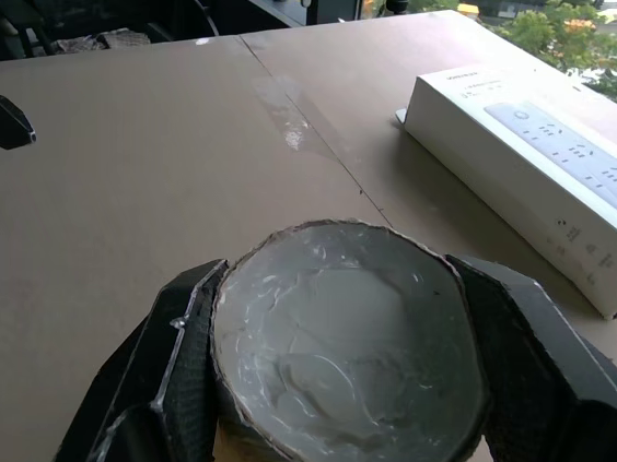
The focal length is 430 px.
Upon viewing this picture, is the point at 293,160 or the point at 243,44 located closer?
the point at 293,160

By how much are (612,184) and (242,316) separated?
1.136ft

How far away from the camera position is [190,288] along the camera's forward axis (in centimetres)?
8.4

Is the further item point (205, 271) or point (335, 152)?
point (335, 152)

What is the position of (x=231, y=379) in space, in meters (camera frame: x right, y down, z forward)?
(-0.014, 0.026, 0.076)

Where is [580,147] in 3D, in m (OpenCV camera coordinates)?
(0.222, -0.068, 0.356)

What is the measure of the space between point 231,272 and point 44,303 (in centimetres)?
26.0

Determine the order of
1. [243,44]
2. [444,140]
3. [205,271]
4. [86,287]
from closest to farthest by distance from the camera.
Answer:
[205,271]
[86,287]
[444,140]
[243,44]

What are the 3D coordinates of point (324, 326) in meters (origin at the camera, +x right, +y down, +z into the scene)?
(0.003, 0.019, 0.087)

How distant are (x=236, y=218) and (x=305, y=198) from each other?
6.6 cm

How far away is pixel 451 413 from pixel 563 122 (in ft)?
1.26

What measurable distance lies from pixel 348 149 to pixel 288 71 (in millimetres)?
184

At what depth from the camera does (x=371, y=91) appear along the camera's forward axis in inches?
21.14

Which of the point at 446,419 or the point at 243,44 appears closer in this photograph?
the point at 446,419

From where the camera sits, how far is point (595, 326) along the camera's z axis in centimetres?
31.0

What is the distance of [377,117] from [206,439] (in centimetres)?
46.0

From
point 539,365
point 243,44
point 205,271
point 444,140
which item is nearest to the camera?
point 539,365

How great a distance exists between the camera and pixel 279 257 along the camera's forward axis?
9.6cm

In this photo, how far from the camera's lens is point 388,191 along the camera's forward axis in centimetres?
40.0

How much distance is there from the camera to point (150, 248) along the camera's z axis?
0.33 meters

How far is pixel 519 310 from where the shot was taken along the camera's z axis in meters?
0.07

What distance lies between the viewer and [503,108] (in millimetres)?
392

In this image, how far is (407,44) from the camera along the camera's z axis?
66.0 cm
